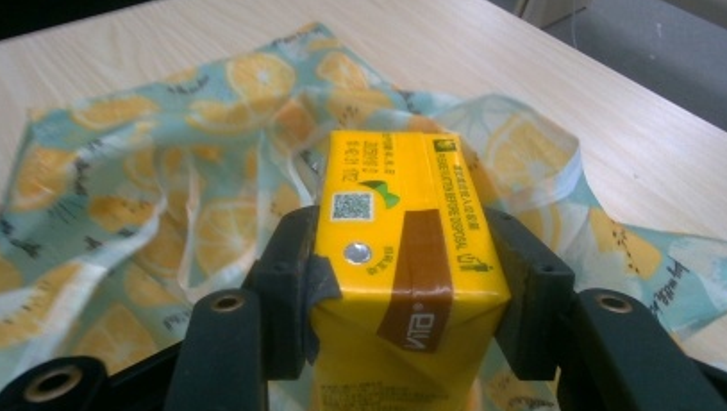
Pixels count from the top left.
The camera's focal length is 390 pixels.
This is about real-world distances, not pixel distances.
pixel (27, 86) distance from pixel (586, 147):
431 millimetres
lens-to-pixel (27, 86) distance:
291 millimetres
pixel (349, 402) depth (from camera):
92 millimetres
pixel (163, 68) depth (from camera):
316 millimetres
pixel (586, 147) depth:
302 millimetres
depth reading for pixel (574, 390):
66 millimetres
distance from pixel (163, 68) to pixel (574, 390):
351 millimetres
pixel (570, 381) distance to camera:
67 millimetres
